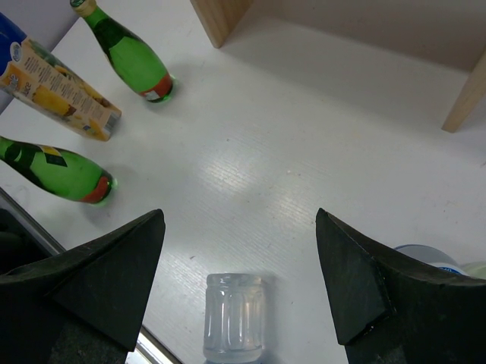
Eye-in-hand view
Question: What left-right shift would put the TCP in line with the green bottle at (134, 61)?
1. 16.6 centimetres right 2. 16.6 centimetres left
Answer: 2

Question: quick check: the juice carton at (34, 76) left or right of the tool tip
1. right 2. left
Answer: 2

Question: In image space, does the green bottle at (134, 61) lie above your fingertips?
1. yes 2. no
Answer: 1

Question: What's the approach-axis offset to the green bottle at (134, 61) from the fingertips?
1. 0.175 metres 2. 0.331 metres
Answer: 2

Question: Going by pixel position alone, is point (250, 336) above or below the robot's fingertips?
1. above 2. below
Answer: 2

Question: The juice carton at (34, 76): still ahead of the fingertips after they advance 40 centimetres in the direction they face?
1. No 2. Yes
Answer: 1

